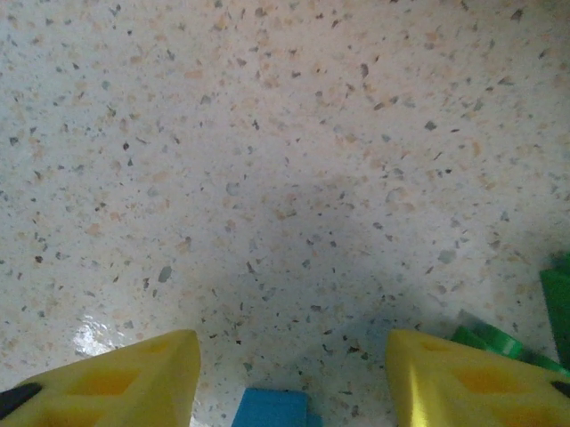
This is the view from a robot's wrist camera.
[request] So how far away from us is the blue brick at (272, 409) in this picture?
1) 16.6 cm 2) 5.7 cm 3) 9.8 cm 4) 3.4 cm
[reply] 3) 9.8 cm
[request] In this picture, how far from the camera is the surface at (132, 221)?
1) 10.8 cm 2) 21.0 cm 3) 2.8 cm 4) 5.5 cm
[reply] 1) 10.8 cm
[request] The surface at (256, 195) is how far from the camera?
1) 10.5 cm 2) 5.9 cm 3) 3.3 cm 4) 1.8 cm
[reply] 1) 10.5 cm
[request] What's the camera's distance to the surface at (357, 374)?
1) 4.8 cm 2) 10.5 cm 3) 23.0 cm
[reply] 2) 10.5 cm
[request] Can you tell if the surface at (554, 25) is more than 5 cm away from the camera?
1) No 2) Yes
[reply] 2) Yes
